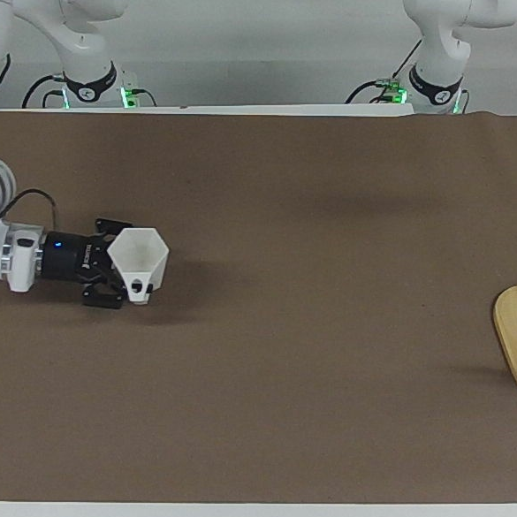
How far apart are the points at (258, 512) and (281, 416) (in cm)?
13.9
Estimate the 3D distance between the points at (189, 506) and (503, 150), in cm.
93.2
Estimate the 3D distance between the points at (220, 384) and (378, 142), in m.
0.637
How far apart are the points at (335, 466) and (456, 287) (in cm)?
39.1
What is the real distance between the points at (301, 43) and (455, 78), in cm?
70.1
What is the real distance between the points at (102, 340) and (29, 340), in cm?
12.3
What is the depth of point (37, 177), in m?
1.128
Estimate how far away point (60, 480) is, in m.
0.793
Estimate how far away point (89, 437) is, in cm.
83.0
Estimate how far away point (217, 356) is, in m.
0.910
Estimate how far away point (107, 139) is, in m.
1.198
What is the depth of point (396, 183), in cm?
113.7
